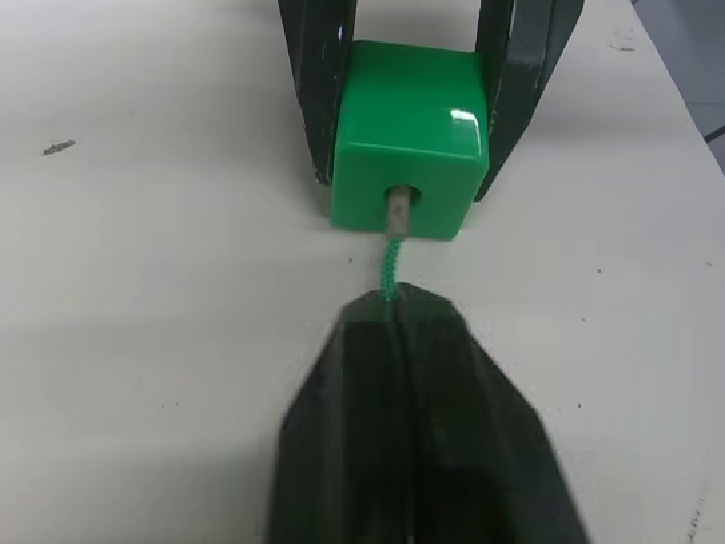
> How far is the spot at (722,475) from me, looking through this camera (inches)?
3.7 inches.
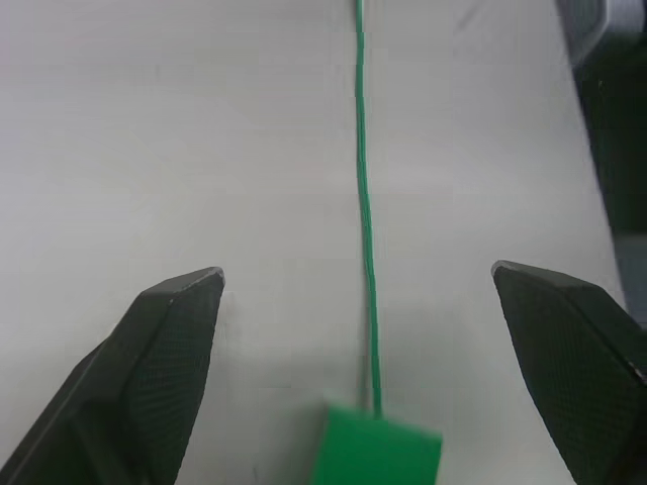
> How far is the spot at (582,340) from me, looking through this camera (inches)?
2.6 inches.
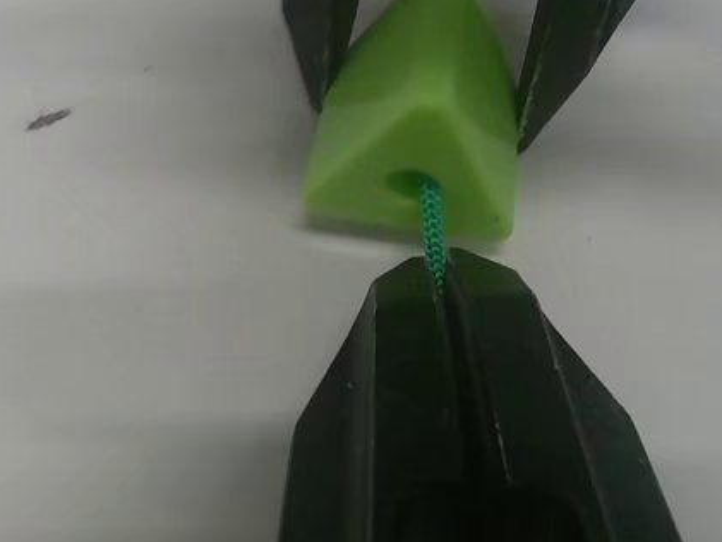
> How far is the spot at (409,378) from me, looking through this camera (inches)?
2.6 inches.
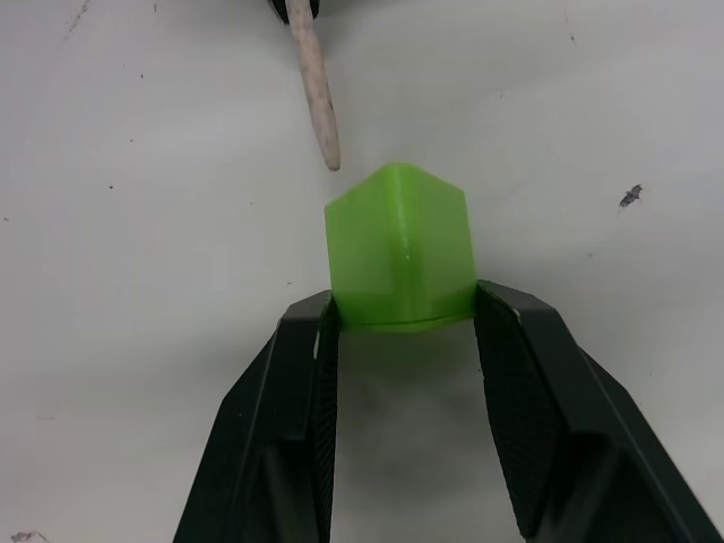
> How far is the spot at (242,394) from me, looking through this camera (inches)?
2.6 inches.
